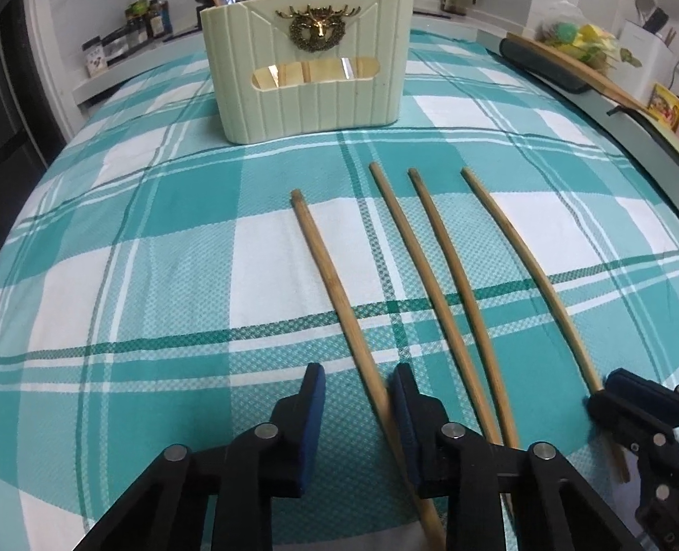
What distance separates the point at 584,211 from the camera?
19.1 cm

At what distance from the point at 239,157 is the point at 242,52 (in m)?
0.086

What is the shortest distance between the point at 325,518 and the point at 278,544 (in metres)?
0.023

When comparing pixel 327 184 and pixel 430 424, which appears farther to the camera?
pixel 327 184

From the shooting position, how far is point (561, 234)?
0.574 feet

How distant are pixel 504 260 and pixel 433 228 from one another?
4.7cm

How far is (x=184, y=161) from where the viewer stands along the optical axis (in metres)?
0.226

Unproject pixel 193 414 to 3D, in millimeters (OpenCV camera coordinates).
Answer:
(-66, 60, 113)

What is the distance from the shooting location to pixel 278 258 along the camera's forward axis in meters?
0.161

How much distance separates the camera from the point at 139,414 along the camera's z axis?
0.364 ft

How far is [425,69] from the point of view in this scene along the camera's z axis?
0.371 m

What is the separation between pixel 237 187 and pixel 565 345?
22.7cm

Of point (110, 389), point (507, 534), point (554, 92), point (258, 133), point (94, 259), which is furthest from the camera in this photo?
point (554, 92)

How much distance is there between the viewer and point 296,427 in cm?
8.0

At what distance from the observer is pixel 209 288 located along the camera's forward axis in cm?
15.1

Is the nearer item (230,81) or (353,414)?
(353,414)

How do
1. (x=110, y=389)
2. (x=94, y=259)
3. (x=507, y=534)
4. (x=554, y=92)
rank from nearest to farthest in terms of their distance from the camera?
(x=507, y=534), (x=110, y=389), (x=94, y=259), (x=554, y=92)

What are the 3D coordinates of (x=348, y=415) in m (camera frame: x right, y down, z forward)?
(0.003, 0.057, 0.114)

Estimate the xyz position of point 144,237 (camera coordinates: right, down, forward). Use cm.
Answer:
(-13.3, -2.8, 17.6)

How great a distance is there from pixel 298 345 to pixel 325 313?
0.78 inches

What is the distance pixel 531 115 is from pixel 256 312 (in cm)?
39.6

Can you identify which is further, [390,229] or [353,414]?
[390,229]

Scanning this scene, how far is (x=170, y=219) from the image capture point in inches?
7.26
